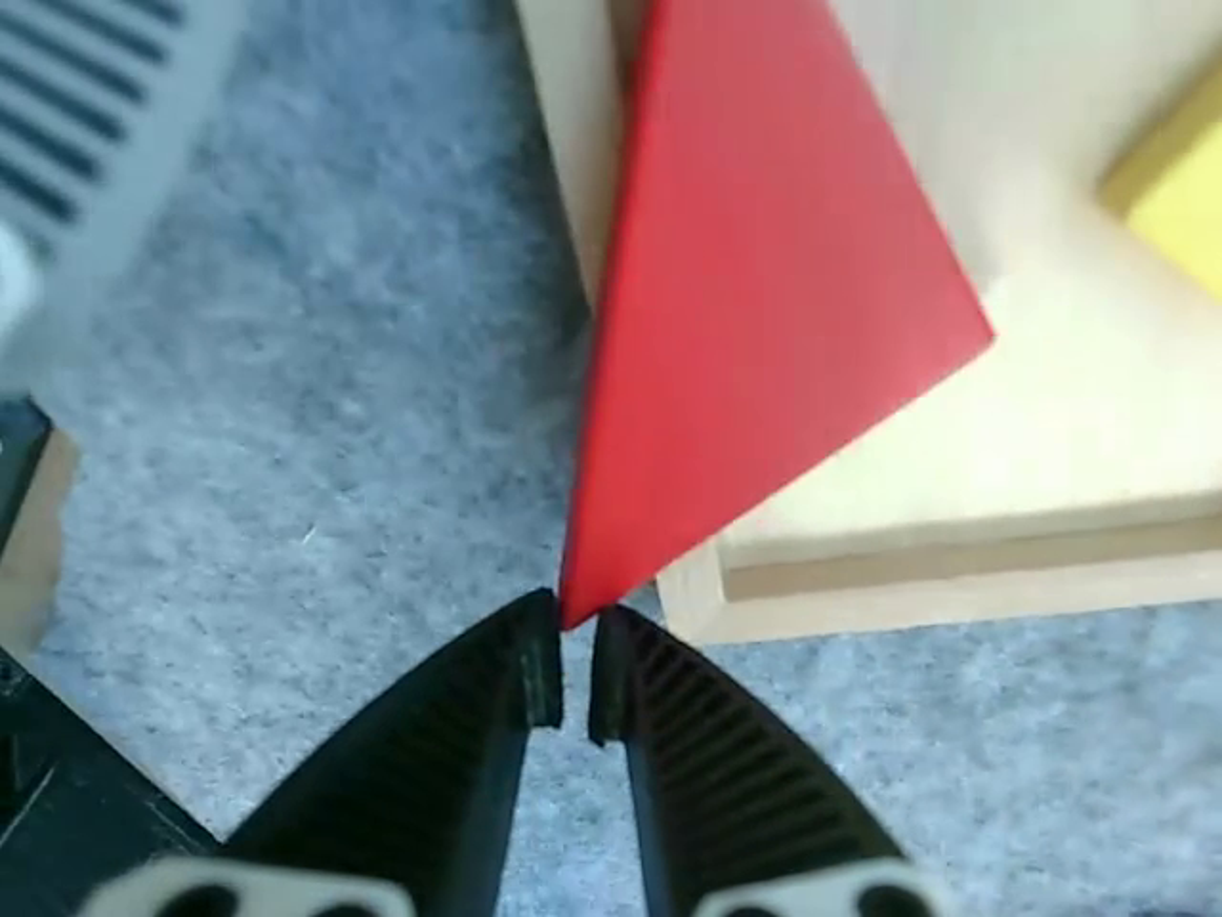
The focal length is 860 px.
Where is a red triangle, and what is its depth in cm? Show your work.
Position in the image: (764, 285)
Edge pixels: (599, 301), (975, 355)
Size in pixels = sqrt((975 - 599)^2 + (355 - 301)^2) = 380 px
Physical size: about 5.1 cm
Distance from the camera = focal length * physical size / size in pixels = 860 * 5.1 / 380 = 11.5 cm
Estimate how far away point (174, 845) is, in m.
0.193
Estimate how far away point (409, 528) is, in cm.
14.2
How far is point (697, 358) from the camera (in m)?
0.112
